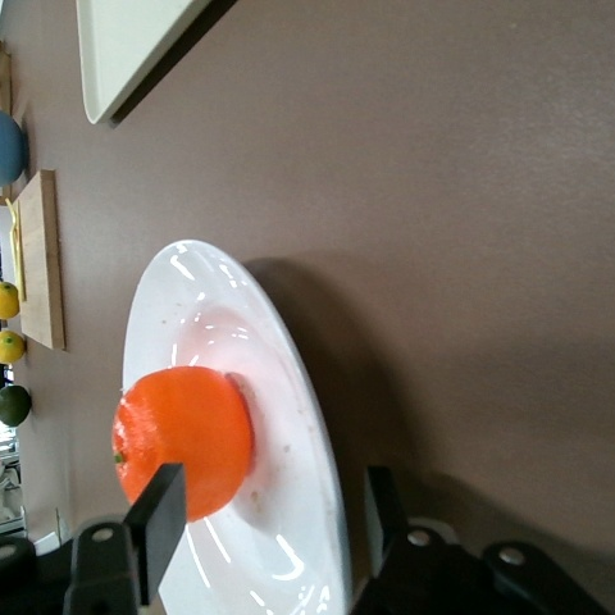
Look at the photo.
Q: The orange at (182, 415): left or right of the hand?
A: Left
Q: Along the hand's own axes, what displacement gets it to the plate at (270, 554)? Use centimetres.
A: 0.7 cm to the left, 6.6 cm down and 6.6 cm forward
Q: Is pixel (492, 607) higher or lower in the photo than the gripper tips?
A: Lower
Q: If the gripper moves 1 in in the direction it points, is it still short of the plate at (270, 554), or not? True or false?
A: True
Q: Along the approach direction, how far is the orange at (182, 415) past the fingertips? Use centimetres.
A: Roughly 5.9 cm
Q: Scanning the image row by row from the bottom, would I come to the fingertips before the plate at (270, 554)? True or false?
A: False
